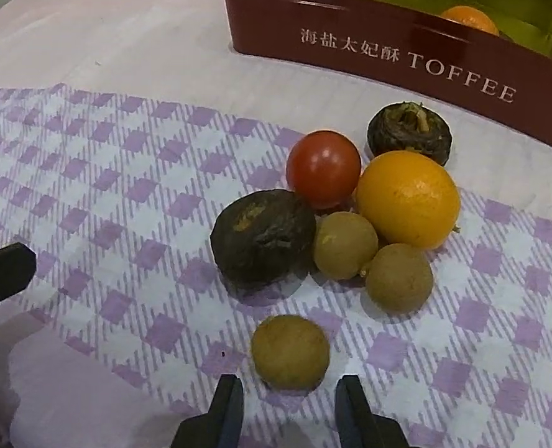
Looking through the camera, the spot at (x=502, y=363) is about 0.118 m away.
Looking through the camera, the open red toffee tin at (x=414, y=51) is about 0.180 m away.
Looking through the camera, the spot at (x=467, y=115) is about 0.189 m away.
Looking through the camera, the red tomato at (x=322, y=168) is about 0.143 m away.
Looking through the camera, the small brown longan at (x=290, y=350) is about 0.111 m away.
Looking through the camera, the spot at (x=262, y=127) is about 0.189 m away.
